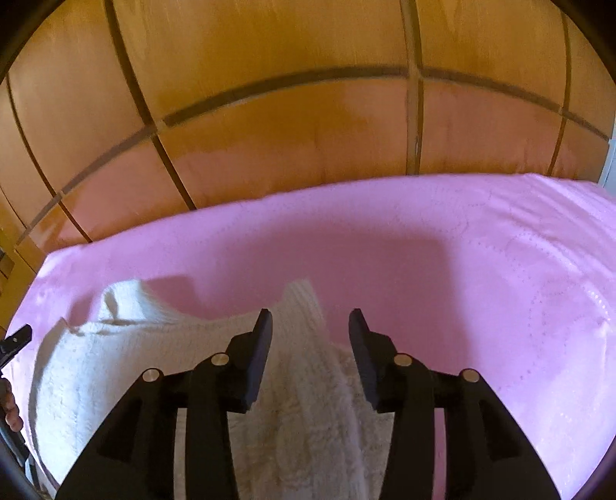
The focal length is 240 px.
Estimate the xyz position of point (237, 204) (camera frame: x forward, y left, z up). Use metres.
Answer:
(0.346, 0.107, 0.083)

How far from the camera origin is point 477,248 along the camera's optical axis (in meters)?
0.207

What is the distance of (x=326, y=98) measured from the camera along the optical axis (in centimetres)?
26.0

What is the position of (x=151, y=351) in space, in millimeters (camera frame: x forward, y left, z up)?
(191, 159, -95)

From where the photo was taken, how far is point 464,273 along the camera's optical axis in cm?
19.2

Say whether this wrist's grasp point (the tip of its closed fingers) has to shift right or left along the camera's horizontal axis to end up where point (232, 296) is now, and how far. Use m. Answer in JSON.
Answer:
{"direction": "left", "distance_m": 0.079}

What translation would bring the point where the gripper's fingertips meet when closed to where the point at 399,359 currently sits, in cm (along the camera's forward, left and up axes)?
(-5.1, -3.3, -0.1)

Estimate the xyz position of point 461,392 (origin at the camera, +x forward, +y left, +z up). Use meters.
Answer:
(0.059, -0.053, -0.046)

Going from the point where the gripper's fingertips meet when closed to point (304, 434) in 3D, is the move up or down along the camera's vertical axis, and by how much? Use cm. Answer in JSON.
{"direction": "down", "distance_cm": 7.7}

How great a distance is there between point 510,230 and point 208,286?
373 millimetres

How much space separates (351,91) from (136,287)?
1.159 ft

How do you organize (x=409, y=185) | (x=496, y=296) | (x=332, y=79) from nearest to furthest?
(x=496, y=296), (x=332, y=79), (x=409, y=185)

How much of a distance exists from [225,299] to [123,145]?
32.8 cm

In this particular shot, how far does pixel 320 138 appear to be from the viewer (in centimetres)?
30.6

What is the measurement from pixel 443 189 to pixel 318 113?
0.202 m

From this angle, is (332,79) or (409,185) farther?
(409,185)

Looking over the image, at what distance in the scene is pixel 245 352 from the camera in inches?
3.36

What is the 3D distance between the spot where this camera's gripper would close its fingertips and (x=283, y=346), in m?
0.058

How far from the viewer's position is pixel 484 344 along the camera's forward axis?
14.4 cm

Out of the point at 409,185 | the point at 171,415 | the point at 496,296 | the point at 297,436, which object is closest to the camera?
the point at 171,415

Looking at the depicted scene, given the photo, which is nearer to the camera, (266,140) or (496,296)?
(496,296)

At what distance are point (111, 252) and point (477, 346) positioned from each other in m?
0.562

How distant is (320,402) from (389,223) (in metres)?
0.198

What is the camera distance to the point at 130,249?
1.099 feet

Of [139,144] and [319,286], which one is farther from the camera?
[139,144]

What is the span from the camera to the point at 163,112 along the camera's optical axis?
0.822ft

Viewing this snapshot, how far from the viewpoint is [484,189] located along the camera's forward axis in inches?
10.76
